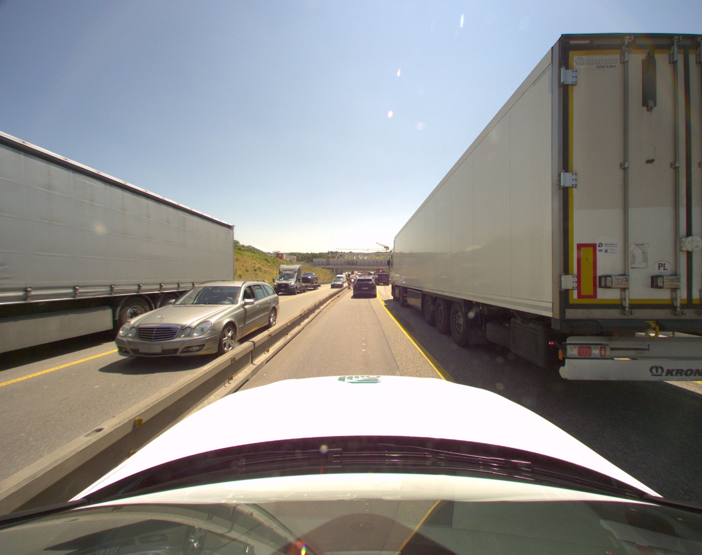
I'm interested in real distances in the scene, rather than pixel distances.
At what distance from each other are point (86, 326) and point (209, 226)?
18.7 feet

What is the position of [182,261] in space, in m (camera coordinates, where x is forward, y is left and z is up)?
(8.93, 5.89, 0.48)

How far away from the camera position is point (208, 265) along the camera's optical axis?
10540 mm

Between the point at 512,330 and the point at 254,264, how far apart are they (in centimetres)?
4814

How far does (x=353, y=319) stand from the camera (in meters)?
9.69

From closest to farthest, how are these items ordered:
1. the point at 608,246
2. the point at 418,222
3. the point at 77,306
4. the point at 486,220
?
the point at 608,246 < the point at 486,220 < the point at 77,306 < the point at 418,222

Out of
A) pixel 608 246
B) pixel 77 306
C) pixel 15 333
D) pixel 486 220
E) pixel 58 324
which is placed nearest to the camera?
pixel 608 246

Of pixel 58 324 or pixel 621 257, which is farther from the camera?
pixel 58 324

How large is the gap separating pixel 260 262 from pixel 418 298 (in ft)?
152

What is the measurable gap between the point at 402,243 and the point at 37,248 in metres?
11.7

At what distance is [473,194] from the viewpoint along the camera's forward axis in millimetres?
4740

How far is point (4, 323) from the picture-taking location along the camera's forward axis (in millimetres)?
4454

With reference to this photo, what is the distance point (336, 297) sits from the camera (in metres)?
20.4

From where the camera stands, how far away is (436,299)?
303 inches

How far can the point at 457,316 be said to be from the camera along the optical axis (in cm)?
579

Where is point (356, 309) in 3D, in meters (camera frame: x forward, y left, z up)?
(12.50, -0.04, -1.59)

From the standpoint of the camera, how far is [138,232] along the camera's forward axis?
283 inches

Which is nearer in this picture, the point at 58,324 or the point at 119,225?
the point at 58,324

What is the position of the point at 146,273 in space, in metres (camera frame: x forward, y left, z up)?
(7.33, 5.86, 0.07)

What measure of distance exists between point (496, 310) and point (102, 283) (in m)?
8.41

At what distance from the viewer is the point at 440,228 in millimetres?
6720

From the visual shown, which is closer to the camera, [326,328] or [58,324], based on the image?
[58,324]

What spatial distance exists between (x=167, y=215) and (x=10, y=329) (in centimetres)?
468
